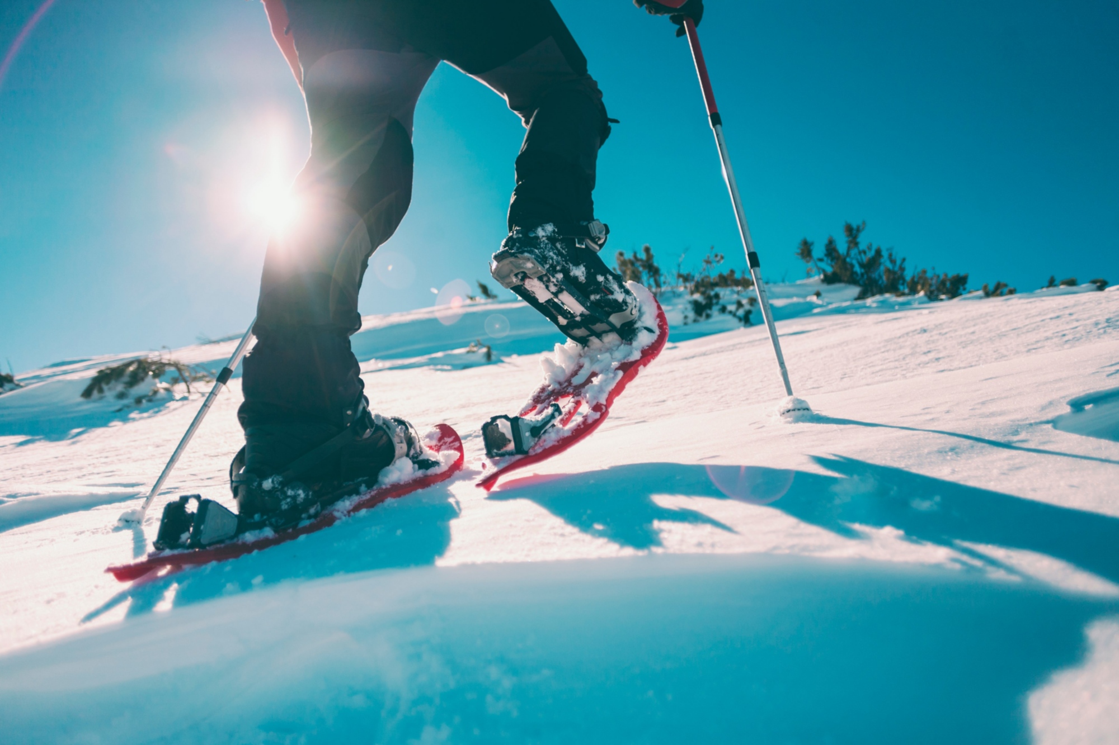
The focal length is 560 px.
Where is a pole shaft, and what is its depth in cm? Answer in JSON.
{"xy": [737, 199], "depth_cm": 107.4}
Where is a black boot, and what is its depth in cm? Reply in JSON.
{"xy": [314, 465], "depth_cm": 74.4}
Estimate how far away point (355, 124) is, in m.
0.800
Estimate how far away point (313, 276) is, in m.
0.733
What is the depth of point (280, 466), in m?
0.723
